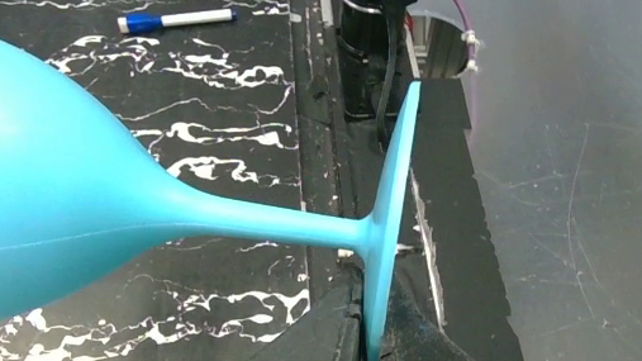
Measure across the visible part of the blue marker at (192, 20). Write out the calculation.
Real size ~ 11.0 cm
Edges: (118, 24), (234, 19)
Size in pixels = sqrt((234 - 118)**2 + (24 - 19)**2) = 116 px
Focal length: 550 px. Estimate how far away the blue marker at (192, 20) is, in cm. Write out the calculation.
Distance = focal length * real size / size in pixels = 550 * 11.0 / 116 = 52.2 cm
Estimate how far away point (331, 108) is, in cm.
50.6
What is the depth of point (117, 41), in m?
0.525
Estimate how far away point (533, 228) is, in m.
0.453
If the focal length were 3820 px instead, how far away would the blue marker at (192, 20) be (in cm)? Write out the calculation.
Distance = focal length * real size / size in pixels = 3820 * 11.0 / 116 = 362.2 cm
